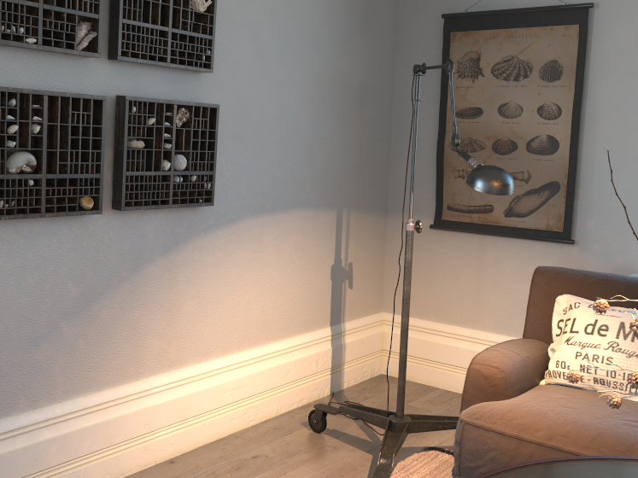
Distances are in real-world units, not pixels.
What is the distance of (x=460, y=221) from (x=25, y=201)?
2.29 metres

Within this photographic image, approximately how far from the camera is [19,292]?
254 cm

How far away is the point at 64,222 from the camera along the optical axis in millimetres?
2653

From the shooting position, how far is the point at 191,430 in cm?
320

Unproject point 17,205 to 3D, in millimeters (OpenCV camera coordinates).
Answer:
(-975, -109, 2470)

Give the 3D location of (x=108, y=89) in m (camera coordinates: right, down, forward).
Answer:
(-0.76, -0.54, 2.74)

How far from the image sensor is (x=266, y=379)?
3.55 meters

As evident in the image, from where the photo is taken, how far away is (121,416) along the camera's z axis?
289 cm

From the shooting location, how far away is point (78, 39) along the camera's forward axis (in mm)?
2581

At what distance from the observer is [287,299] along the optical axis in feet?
12.1

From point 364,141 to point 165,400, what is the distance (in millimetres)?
1762

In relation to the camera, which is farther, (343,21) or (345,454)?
(343,21)

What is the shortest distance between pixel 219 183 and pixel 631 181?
6.20 feet

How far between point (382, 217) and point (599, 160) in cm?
123

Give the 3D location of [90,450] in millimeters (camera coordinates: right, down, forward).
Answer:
(-838, 774, 2790)

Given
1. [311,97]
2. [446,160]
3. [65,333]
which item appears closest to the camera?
[65,333]

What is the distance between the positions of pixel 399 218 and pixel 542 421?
192 cm

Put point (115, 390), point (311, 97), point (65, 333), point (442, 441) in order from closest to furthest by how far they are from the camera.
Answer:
point (65, 333) < point (115, 390) < point (442, 441) < point (311, 97)

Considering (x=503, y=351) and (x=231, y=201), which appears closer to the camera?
(x=503, y=351)

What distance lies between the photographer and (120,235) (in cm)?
285

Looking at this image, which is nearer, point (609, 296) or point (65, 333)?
point (65, 333)

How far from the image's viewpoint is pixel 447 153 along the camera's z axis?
4.01 m

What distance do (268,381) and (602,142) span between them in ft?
6.36
